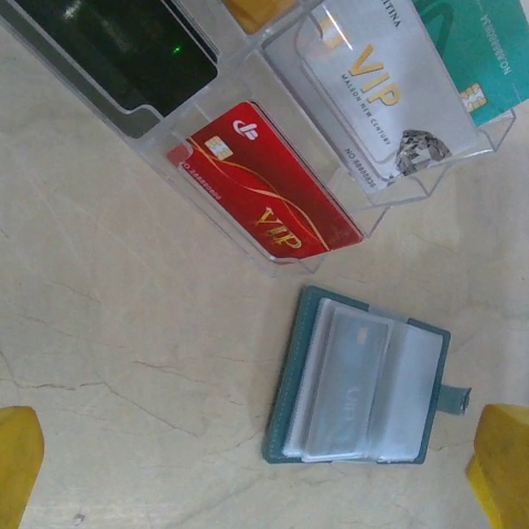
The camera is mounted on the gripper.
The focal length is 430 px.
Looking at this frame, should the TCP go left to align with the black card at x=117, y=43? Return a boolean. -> True
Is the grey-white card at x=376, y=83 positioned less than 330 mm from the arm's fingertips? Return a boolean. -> True
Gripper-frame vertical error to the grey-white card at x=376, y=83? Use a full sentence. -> For the arm to point straight at the grey-white card at x=376, y=83, its up/down shift in gripper coordinates is 62 mm up.
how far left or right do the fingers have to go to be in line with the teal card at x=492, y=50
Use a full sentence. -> The lateral shift required before the jaws line up with the teal card at x=492, y=50 is 96 mm right.
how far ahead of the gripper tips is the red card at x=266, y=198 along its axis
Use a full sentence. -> Moving straight along its axis, the tool tip reaches the level of the red card at x=266, y=198 after 128 mm.
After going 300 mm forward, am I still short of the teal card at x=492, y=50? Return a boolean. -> False
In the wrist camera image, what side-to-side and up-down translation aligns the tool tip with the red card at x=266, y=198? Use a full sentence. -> In its own frame, the gripper should go toward the red card at x=266, y=198 by 5 mm right and 12 mm up.
